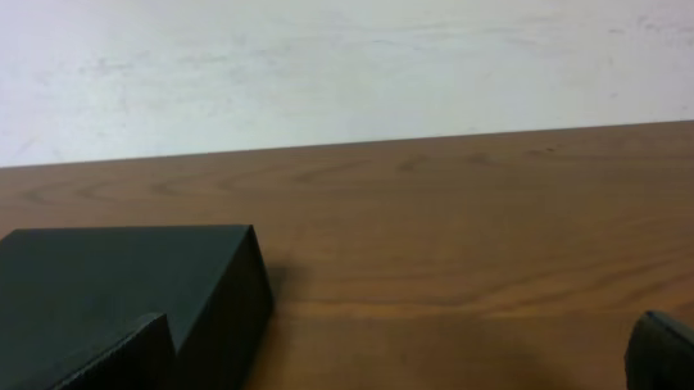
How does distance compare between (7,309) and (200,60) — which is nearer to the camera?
(7,309)

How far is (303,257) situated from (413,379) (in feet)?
0.538

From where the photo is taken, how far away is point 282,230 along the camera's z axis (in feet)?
1.443

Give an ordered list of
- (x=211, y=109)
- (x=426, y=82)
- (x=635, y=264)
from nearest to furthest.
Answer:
(x=635, y=264), (x=426, y=82), (x=211, y=109)

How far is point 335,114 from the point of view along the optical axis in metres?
0.610

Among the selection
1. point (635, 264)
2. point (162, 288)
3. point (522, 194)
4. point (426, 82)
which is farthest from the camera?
point (426, 82)

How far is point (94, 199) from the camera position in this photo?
562 millimetres

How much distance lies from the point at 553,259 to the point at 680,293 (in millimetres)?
90

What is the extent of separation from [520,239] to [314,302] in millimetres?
194

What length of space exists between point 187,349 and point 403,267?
0.640ft

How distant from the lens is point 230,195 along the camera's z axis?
52.1cm

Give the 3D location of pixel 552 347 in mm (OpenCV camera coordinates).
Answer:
(140, 103, 274)

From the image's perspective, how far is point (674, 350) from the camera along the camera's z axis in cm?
6.8

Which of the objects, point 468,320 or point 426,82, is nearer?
point 468,320

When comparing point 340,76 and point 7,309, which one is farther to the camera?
point 340,76

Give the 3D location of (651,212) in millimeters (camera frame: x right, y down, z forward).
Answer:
(292, 17, 381)

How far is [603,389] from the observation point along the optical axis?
0.243 m

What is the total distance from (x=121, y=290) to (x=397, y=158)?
0.370m

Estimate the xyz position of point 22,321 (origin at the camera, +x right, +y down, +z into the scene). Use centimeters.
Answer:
(-19.0, 7.4, 25.2)

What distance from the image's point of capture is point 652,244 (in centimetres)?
34.4

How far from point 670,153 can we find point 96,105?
781 millimetres

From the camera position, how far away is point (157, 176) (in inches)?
23.55

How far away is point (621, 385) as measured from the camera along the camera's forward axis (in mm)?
244
